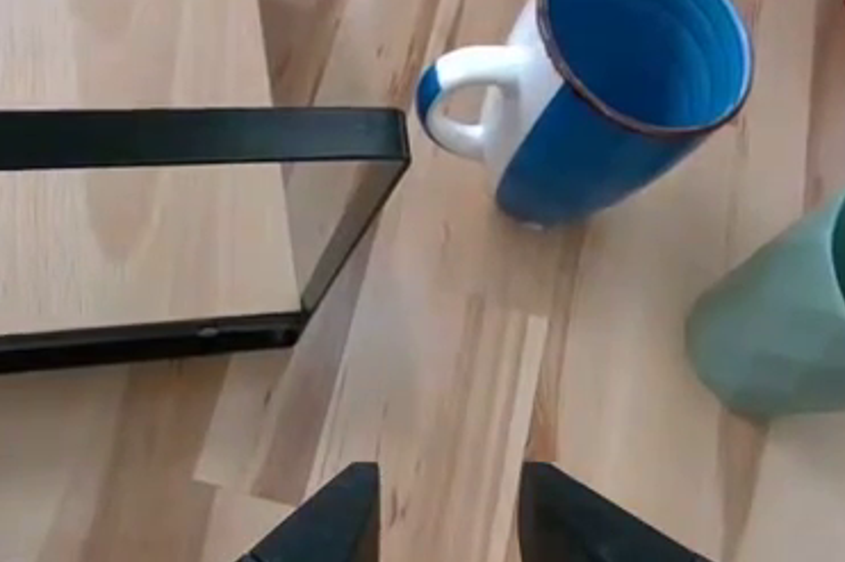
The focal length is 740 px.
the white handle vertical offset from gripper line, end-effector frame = up 6.8 cm
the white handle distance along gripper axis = 19.9 cm
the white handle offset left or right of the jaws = right 2.0 cm
